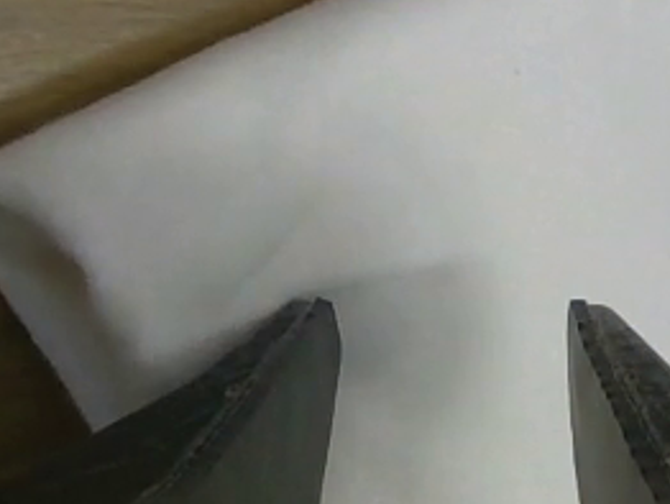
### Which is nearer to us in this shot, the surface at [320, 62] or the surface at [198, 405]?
the surface at [198, 405]

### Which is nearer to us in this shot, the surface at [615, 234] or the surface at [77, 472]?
the surface at [77, 472]

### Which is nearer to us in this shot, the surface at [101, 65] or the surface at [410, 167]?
the surface at [101, 65]

